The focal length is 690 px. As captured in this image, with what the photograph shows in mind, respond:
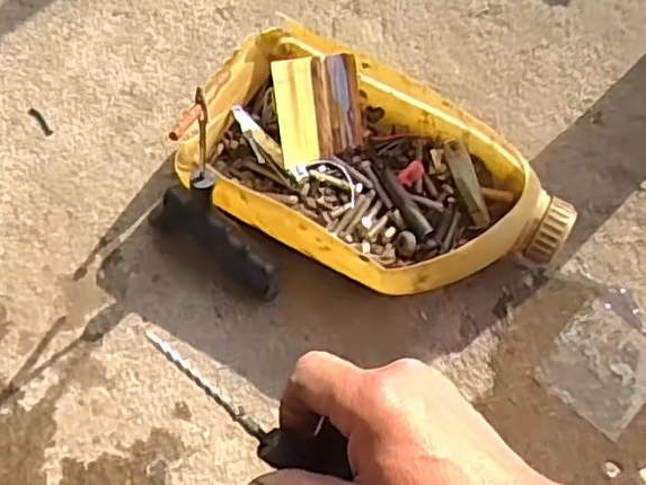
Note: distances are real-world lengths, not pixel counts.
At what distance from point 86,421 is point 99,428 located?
0.010m

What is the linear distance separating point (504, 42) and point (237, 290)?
27.5cm

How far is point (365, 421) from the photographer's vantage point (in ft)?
0.910

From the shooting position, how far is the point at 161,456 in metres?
0.456

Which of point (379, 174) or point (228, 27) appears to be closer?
point (379, 174)

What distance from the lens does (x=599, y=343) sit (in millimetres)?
467

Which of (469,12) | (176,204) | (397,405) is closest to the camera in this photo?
(397,405)

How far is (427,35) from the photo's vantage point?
0.532 meters

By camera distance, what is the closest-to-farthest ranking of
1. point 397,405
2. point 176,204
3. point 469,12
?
point 397,405
point 176,204
point 469,12

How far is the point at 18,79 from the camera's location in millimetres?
532

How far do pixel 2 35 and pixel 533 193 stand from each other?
1.381ft

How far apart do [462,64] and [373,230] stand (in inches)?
5.99

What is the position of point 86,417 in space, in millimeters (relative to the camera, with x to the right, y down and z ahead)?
(-159, 118, 464)

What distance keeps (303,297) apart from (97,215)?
163 mm

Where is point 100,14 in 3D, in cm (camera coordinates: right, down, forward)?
(-17.5, -18.0, 54.6)

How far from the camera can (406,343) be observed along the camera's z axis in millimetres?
474

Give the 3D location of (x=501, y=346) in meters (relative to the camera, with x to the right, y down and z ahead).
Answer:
(0.121, 0.071, 0.471)

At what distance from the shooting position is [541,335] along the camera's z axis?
471mm

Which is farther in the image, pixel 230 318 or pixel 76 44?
pixel 76 44

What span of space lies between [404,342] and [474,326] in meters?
0.049

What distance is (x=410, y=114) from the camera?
501mm

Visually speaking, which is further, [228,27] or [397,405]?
[228,27]

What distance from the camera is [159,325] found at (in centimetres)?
48.3
